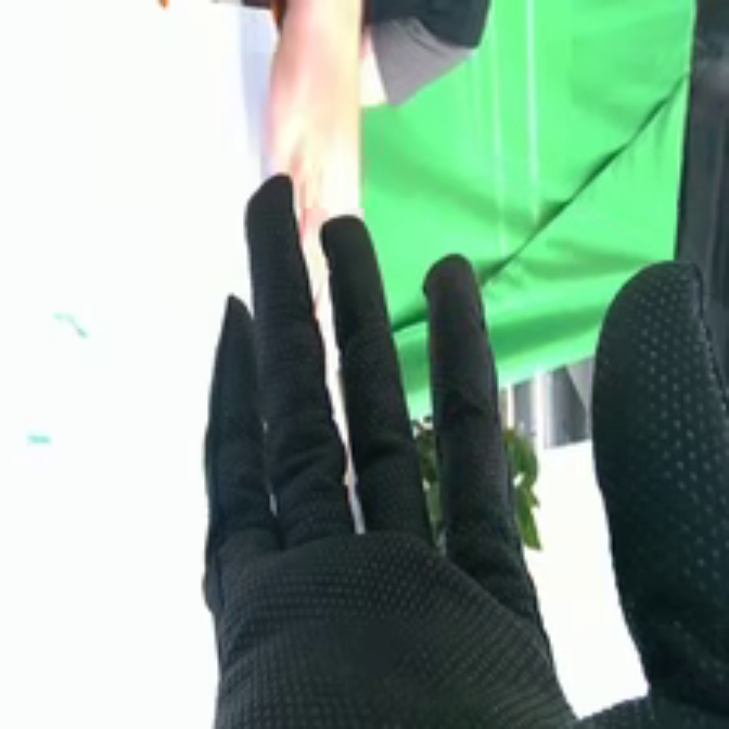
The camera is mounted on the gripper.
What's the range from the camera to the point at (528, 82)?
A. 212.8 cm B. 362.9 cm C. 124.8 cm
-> C.
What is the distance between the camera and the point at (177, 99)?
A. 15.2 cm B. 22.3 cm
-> B.
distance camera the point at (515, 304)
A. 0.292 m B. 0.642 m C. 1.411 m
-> C.
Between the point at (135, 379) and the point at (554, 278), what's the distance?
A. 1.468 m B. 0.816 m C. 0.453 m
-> A.
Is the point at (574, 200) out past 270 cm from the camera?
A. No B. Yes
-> A.
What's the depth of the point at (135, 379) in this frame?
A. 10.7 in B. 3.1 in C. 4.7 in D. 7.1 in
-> D.
